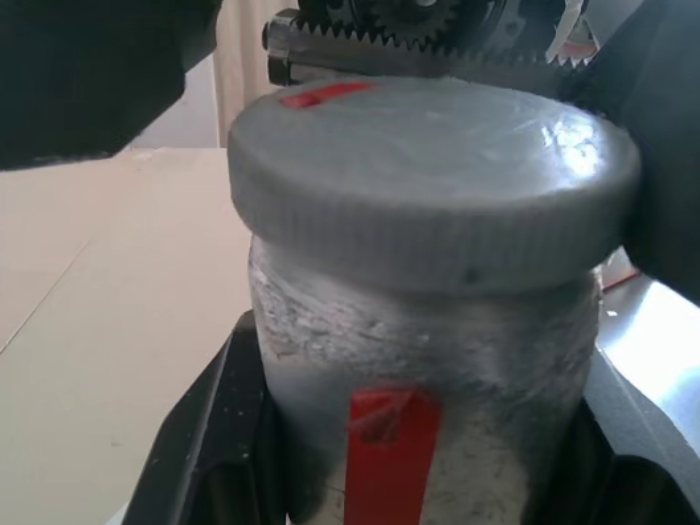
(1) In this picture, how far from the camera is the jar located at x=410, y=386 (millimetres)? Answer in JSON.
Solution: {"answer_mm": 55}
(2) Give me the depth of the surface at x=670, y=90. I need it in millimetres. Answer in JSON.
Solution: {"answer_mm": 59}
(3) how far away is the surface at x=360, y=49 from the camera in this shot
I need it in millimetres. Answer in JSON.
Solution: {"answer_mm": 102}
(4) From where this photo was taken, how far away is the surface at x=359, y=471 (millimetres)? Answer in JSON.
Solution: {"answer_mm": 60}
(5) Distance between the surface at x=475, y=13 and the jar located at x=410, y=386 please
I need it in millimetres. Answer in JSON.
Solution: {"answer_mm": 75}
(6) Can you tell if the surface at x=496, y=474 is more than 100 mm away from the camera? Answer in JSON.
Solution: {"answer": false}
